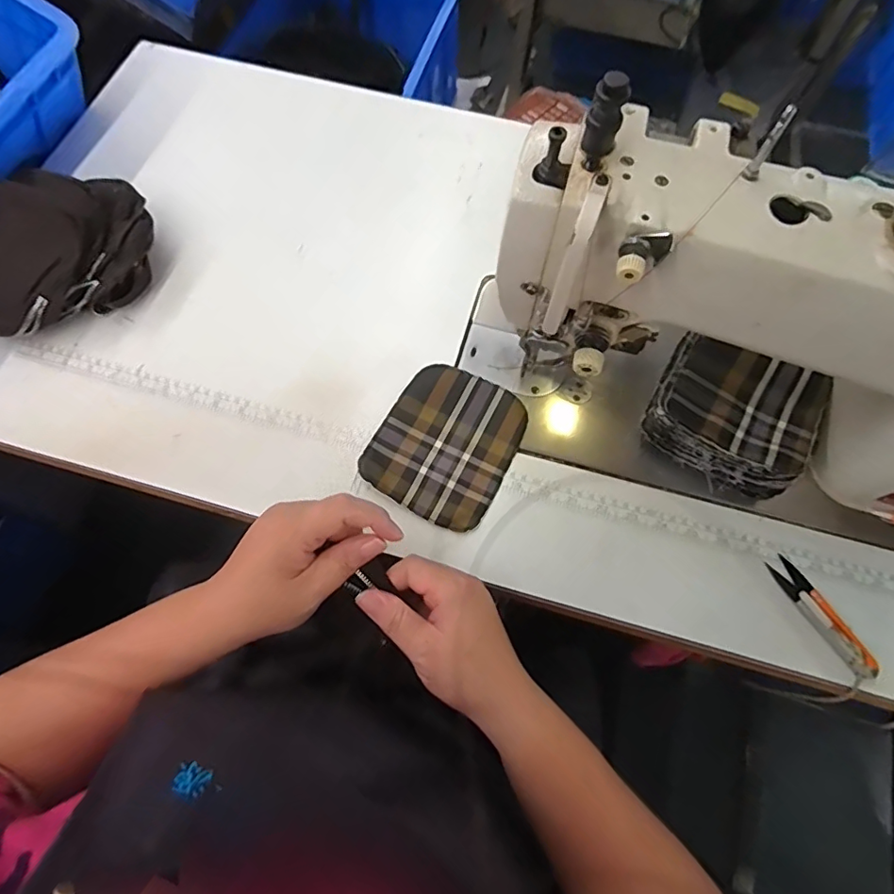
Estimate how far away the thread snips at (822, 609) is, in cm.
41.5
